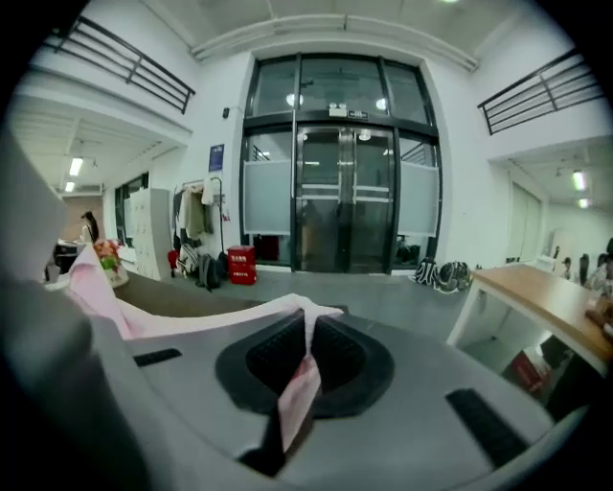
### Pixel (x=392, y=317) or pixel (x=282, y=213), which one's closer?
pixel (x=392, y=317)

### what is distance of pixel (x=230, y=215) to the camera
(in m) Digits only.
2.07

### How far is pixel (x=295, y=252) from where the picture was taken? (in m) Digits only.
2.34

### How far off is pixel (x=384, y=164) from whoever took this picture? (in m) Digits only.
1.98

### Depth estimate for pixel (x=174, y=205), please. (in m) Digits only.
1.66

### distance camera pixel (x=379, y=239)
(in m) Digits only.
2.20

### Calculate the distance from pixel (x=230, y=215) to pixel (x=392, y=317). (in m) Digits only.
2.52

